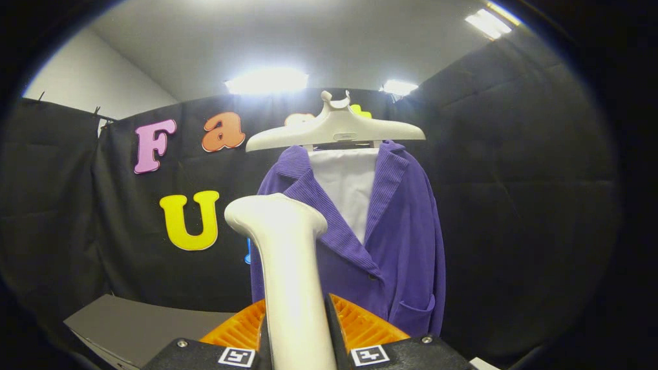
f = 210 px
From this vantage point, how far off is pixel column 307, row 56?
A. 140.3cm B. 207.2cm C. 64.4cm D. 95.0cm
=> B
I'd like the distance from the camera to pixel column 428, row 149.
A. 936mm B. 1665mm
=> A
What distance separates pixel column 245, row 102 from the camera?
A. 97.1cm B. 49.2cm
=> A
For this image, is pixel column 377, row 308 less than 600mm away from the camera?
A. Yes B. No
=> A
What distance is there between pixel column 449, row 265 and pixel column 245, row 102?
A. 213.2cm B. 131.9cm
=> B
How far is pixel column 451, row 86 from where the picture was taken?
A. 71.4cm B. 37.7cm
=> A
